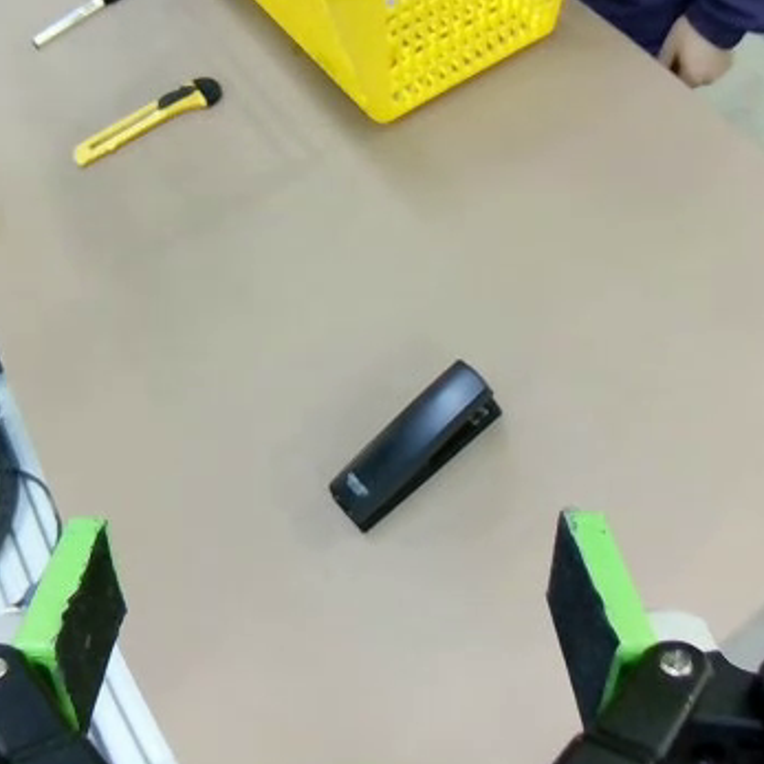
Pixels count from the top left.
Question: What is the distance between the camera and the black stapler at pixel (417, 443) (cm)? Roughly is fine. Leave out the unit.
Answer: 46

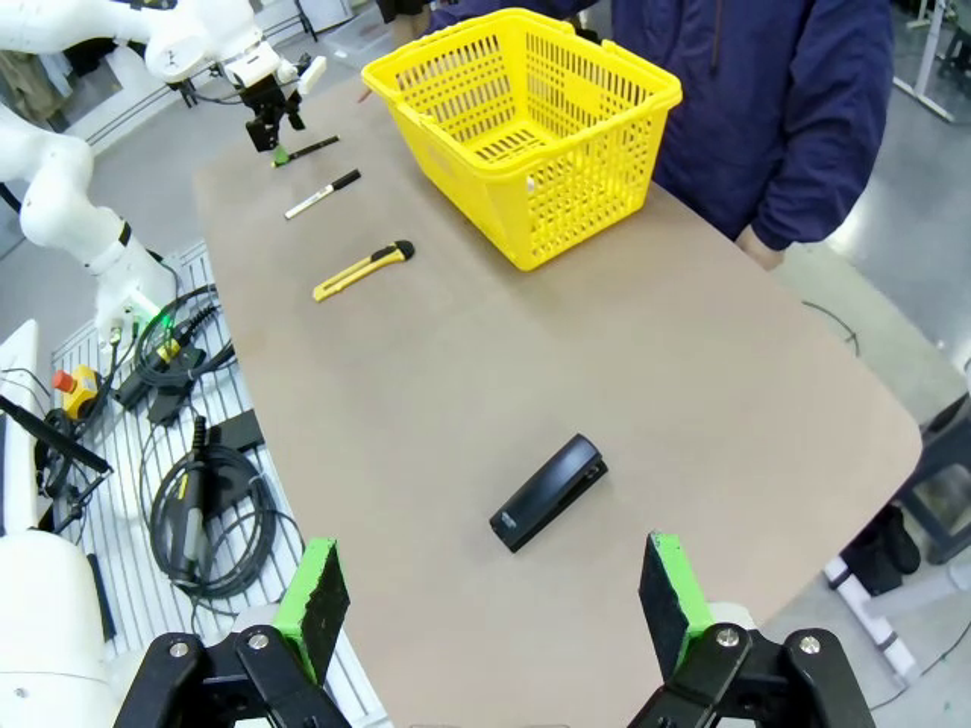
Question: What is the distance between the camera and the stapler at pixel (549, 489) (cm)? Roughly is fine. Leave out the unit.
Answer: 46

